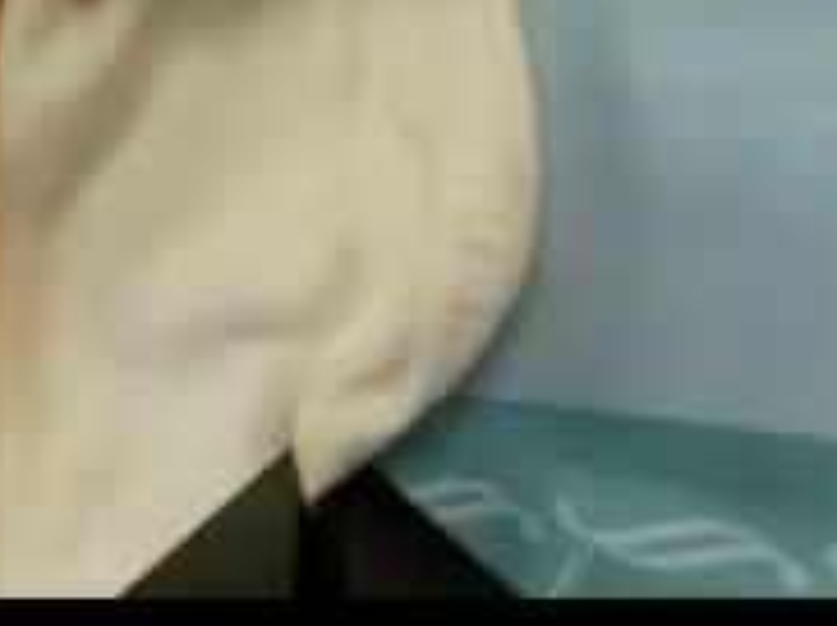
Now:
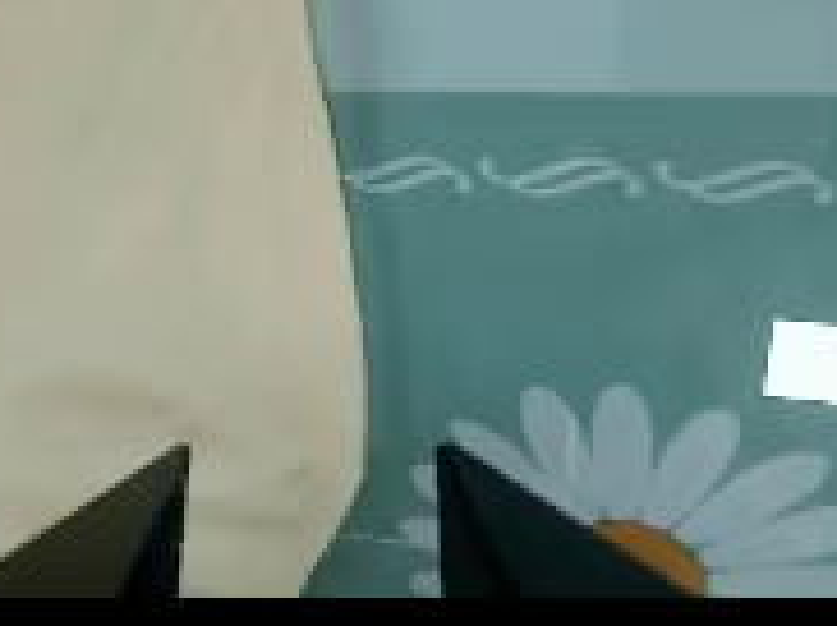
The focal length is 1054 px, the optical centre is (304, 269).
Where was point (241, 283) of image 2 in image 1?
out of view
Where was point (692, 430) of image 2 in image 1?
out of view
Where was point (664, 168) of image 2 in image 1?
out of view
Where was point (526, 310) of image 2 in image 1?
out of view
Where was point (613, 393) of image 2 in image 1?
out of view
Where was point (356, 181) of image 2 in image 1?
out of view
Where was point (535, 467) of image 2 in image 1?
out of view
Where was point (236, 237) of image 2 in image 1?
out of view
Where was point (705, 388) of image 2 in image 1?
out of view
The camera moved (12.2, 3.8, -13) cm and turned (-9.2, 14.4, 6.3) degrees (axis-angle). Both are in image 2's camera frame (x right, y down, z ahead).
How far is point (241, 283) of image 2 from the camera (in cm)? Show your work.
Match in image 1: out of view, so can't triangulate
Depth by eye ≈ 27.8 cm
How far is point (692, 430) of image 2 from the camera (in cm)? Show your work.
Match in image 1: out of view, so can't triangulate
Depth by eye ≈ 26.5 cm
